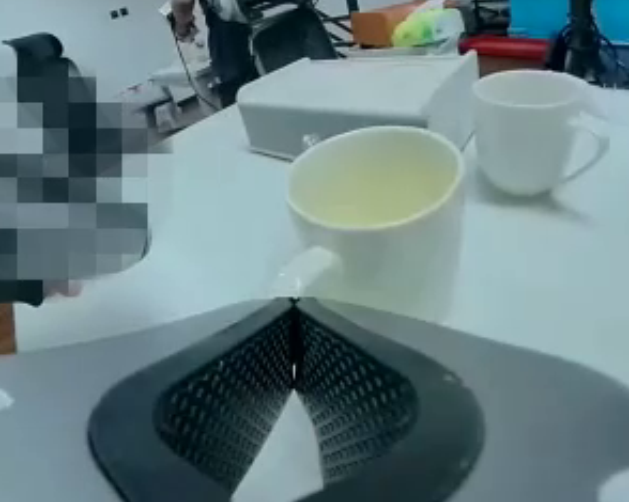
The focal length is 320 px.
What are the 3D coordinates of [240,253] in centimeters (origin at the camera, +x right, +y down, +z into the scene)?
(-5.9, 0.3, 26.3)

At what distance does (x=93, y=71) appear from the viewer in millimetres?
2656

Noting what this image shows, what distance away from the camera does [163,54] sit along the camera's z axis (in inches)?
121.01

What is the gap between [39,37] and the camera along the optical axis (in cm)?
93.7

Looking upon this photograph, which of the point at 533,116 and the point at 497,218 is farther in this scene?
the point at 497,218

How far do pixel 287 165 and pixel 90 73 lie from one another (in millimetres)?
3740

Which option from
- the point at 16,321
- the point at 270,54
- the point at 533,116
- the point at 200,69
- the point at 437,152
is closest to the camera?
the point at 437,152

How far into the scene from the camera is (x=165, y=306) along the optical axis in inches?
9.25

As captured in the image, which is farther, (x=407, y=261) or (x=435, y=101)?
(x=435, y=101)

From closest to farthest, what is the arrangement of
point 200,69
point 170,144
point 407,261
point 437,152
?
1. point 407,261
2. point 437,152
3. point 170,144
4. point 200,69

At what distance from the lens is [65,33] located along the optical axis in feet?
7.411

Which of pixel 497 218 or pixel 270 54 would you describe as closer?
pixel 497 218

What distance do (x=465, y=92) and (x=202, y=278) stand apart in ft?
0.934

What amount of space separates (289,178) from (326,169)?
0.031 m

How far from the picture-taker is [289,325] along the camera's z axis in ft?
0.342

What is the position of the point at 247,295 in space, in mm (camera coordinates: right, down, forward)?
(-46, 32, 229)

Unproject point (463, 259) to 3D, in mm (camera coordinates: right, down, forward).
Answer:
(97, 9, 209)

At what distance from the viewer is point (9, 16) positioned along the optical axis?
179.9 cm

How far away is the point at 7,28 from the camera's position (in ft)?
6.075

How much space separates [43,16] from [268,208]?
388.6 centimetres

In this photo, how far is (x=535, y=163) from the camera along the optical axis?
0.663 ft

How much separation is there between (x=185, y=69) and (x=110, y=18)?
2663 mm

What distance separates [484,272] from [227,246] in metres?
0.194
